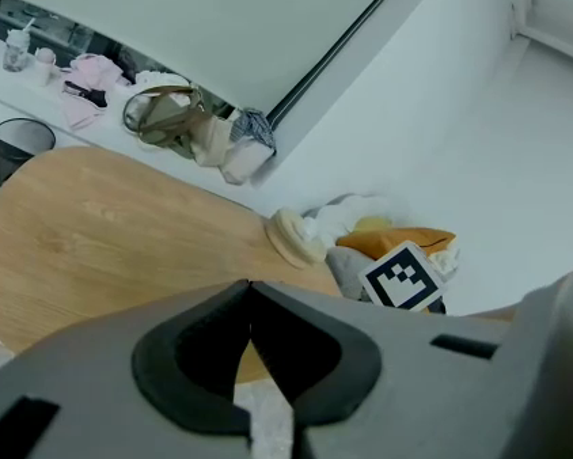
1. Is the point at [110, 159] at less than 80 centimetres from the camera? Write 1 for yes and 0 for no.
1
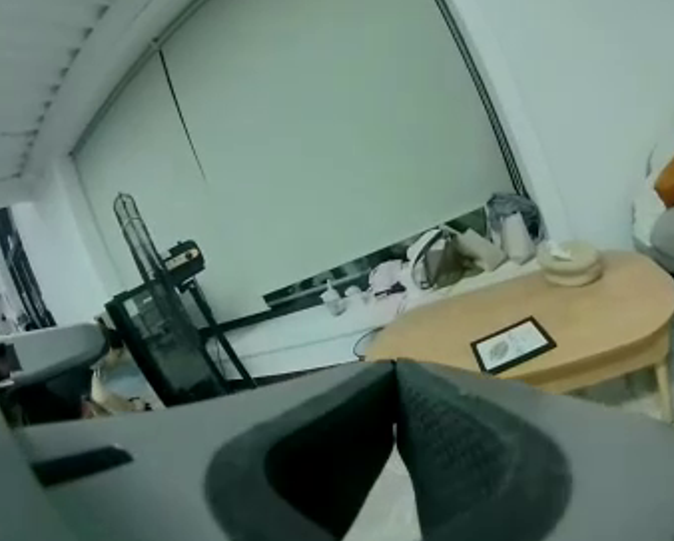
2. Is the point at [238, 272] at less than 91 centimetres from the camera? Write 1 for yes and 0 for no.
0
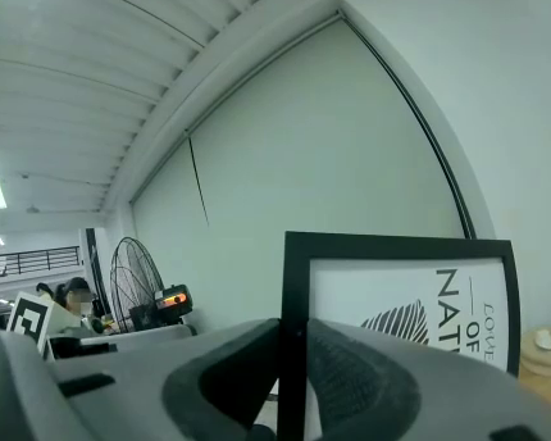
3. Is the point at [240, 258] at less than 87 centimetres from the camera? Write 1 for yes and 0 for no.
0
